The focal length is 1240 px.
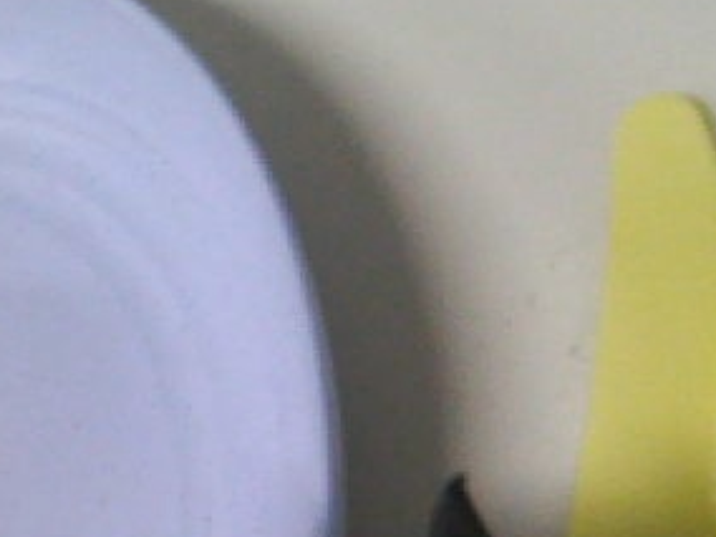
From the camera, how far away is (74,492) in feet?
0.664

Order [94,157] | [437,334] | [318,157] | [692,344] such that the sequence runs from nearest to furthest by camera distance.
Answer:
1. [692,344]
2. [437,334]
3. [318,157]
4. [94,157]

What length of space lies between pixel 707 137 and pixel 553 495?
0.051 metres

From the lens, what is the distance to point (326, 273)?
195 millimetres

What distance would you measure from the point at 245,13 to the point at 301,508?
9.0 centimetres

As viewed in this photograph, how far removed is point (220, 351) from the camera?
0.651 ft

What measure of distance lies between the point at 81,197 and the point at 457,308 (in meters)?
0.079

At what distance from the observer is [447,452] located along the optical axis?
0.176 meters

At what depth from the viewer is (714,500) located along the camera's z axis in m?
0.154

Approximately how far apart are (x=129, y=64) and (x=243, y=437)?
67 mm

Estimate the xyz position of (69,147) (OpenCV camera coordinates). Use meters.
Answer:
(-0.054, -0.023, 0.230)

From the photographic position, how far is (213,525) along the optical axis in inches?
7.41

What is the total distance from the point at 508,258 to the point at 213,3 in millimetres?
79

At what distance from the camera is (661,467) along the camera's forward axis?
159 mm

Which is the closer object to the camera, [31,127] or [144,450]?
[144,450]

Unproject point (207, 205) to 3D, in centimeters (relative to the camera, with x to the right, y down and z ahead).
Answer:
(-2.4, -1.0, 20.1)

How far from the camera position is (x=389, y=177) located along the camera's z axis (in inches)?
7.72

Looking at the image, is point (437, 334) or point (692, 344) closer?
point (692, 344)

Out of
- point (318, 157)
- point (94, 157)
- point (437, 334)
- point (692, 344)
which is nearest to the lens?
point (692, 344)

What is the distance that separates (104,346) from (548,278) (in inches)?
3.04

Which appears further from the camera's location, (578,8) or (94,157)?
(94,157)

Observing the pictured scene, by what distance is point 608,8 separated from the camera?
0.189 m

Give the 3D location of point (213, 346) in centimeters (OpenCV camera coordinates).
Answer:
(-2.3, 1.3, 19.9)
